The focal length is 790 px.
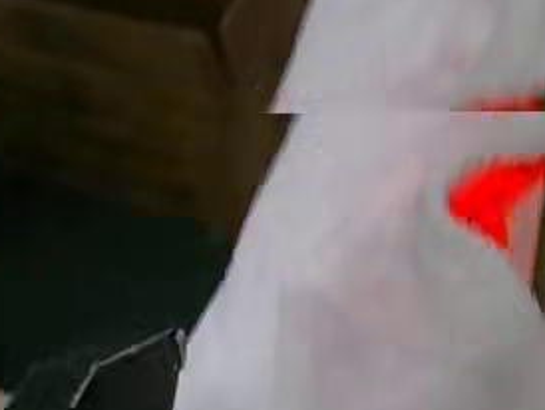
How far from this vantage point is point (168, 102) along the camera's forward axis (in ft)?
2.945

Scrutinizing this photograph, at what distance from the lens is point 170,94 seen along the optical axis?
88.5cm

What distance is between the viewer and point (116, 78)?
0.903 meters

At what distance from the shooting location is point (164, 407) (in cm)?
9.8
